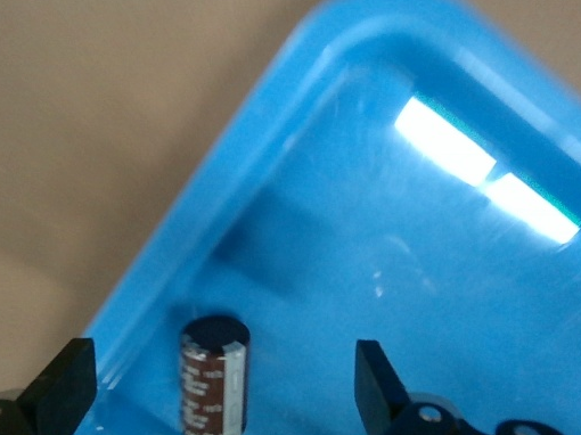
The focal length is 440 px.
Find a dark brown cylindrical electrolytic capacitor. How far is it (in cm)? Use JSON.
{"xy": [215, 341], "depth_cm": 17.4}
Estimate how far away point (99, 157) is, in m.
0.181
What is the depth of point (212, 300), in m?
0.191
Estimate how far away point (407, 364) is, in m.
0.197
